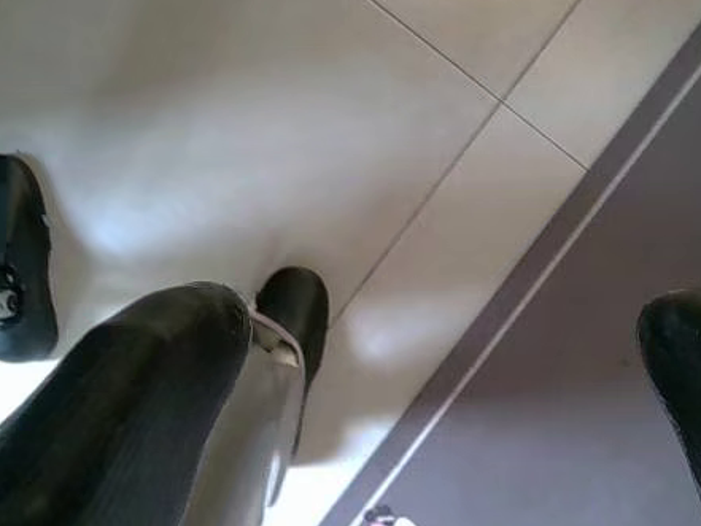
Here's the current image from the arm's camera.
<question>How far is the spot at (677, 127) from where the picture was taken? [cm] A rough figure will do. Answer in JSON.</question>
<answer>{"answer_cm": 58}</answer>
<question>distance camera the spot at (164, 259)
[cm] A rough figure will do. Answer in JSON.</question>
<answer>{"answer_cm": 62}</answer>
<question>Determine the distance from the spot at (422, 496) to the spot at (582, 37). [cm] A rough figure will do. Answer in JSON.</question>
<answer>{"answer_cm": 47}</answer>
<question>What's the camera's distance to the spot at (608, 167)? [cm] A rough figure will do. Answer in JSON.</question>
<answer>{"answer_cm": 59}</answer>
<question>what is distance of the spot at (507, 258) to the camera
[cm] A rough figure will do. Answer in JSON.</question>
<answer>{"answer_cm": 60}</answer>
